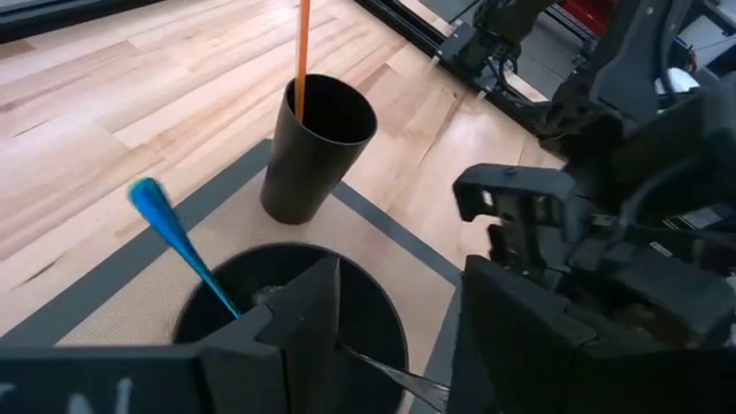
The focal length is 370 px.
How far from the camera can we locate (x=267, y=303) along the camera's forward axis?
0.08 metres

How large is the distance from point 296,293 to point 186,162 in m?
0.33

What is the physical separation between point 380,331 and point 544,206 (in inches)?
6.55

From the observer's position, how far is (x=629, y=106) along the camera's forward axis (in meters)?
0.28

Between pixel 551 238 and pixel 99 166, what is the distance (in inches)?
13.92

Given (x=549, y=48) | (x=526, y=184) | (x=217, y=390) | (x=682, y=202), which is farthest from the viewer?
(x=549, y=48)

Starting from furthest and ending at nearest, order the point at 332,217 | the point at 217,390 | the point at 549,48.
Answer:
the point at 549,48
the point at 332,217
the point at 217,390

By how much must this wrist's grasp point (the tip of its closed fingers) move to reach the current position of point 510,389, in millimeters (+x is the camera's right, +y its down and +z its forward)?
(20, 20, -29)

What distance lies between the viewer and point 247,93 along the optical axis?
44.0 centimetres

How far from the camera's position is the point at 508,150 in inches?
24.74

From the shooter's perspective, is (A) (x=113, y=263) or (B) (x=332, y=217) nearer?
(A) (x=113, y=263)

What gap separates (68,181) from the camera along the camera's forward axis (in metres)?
0.30

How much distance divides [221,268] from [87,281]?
115 millimetres

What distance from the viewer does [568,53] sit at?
3561mm

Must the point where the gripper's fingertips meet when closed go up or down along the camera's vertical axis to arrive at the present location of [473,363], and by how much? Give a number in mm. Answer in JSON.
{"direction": "down", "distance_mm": 60}

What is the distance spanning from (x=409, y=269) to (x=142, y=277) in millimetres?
248

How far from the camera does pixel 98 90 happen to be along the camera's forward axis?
0.36 metres

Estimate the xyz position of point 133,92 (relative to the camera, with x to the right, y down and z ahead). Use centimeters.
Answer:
(-24.0, -11.9, 37.3)

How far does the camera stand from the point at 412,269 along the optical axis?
40.2 cm

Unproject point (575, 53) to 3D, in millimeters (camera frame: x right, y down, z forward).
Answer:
(2021, -1552, 3648)

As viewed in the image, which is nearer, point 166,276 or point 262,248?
point 262,248

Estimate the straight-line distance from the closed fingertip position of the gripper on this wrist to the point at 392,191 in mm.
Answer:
349

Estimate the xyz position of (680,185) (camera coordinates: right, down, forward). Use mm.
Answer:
(165, -13, 196)

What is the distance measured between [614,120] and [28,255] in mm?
409

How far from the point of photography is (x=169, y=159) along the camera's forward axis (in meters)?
0.35

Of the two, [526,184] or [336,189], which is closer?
[526,184]

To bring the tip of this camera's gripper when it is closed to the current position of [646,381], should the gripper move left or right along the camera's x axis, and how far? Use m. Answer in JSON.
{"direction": "right", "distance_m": 0.024}
